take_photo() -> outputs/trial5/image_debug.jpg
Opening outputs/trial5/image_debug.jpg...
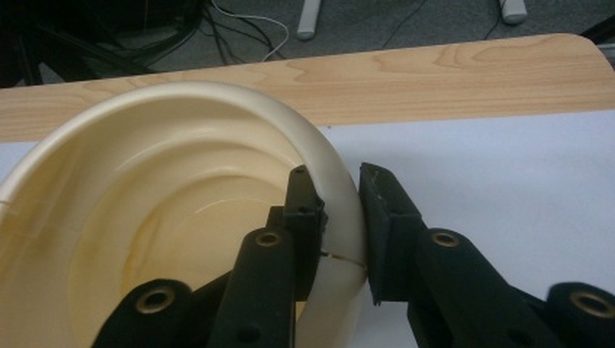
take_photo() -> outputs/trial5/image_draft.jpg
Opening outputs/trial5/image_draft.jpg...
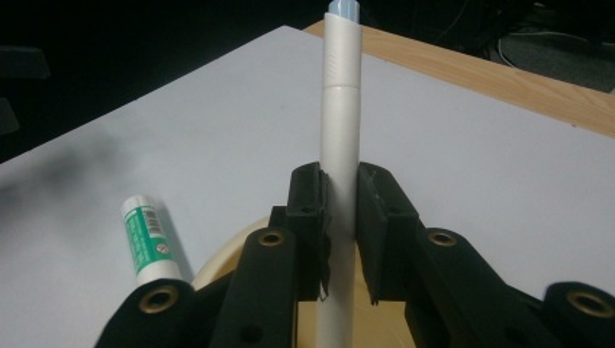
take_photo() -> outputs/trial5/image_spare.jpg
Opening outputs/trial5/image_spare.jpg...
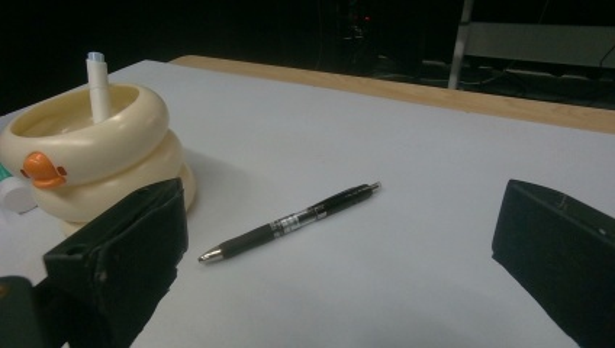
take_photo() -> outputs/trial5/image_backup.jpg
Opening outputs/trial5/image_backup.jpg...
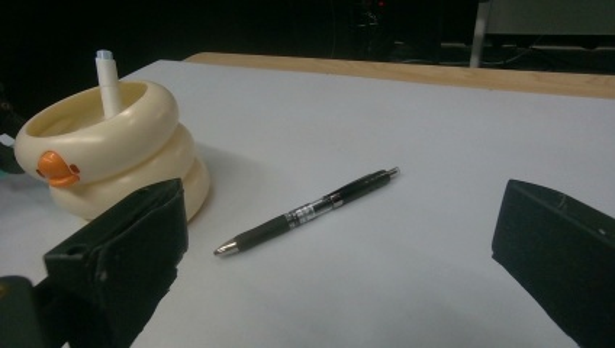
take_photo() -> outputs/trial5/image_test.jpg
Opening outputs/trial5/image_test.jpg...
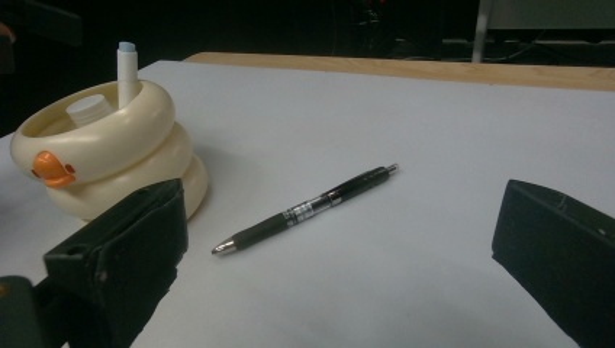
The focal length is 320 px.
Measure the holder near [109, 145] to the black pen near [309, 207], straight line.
approximately 0.132 metres
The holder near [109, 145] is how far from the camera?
approximately 0.186 metres
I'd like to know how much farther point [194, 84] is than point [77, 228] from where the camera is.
approximately 0.217 metres
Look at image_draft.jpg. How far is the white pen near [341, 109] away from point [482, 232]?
approximately 0.173 metres
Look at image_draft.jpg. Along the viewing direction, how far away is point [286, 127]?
approximately 0.321 metres
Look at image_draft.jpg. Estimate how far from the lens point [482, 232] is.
approximately 0.212 metres
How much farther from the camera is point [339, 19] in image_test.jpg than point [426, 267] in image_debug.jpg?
1.451 metres
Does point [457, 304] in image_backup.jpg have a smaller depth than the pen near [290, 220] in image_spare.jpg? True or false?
true
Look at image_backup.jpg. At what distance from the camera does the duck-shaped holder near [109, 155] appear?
approximately 0.187 metres
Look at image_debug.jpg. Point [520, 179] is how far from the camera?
approximately 0.179 metres
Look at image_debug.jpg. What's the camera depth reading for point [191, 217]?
approximately 0.164 metres
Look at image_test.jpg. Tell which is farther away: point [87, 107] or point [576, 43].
point [576, 43]
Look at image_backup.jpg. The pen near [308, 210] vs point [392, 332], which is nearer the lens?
point [392, 332]
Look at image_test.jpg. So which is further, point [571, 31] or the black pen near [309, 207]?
point [571, 31]
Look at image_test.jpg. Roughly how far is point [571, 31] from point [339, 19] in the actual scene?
approximately 1.091 metres
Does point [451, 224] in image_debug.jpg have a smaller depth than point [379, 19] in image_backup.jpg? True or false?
true
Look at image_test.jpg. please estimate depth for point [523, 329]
approximately 0.148 metres
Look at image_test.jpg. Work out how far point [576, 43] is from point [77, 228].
approximately 2.122 metres
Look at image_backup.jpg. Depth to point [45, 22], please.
approximately 0.542 metres
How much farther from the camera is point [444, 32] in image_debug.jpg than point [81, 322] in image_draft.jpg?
0.923 metres
